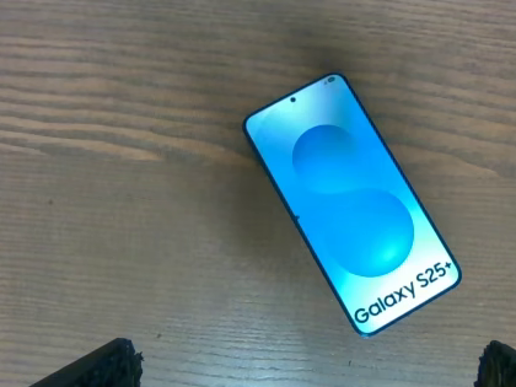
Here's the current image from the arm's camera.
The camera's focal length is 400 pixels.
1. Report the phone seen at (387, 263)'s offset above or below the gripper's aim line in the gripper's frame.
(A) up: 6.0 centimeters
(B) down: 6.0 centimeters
(B)
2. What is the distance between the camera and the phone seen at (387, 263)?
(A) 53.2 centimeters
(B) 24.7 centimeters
(B)
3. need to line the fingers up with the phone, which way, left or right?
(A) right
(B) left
(A)
